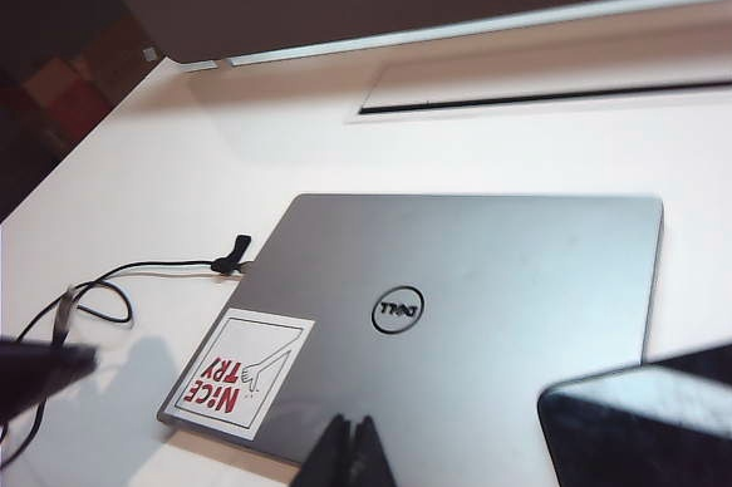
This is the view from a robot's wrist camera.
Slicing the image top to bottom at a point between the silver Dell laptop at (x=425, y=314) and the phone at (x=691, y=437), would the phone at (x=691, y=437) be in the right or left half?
right

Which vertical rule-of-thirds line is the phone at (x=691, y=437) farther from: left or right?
left

